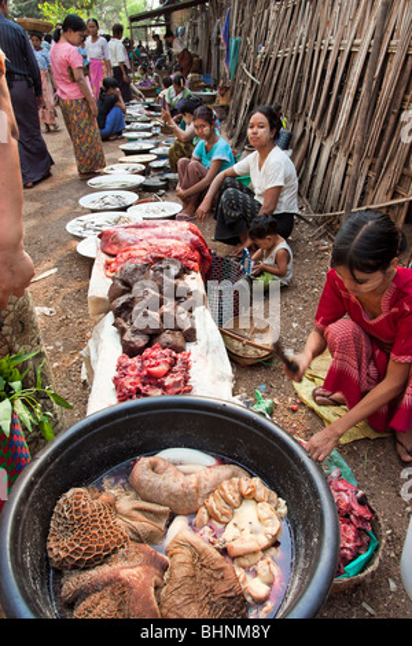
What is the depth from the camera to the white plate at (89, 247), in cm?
450.8
